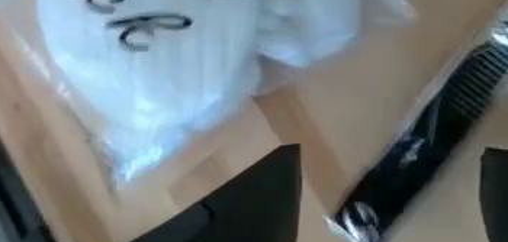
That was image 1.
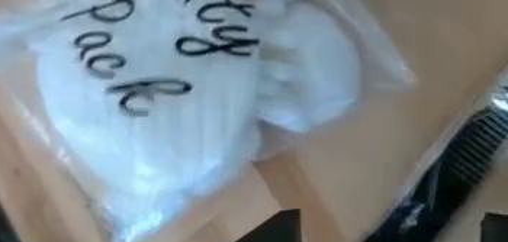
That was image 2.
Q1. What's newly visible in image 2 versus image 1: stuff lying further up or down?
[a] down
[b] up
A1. b

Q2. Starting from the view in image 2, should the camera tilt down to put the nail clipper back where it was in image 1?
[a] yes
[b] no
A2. a

